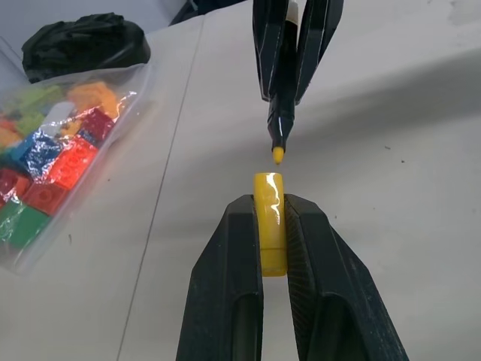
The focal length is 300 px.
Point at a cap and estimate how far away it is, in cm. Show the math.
Location: (270, 219)
Endpoints: (267, 172), (272, 276)
Size in the image = √((272 - 267)² + (276 - 172)²) = 104 px
Actual size ≈ 3.3 cm
Depth = focal length · actual size / size in the image = 300 · 3.3 / 104 = 9.5 cm
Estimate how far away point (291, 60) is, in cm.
13.5
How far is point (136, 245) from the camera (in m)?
0.260
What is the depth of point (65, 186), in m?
0.321
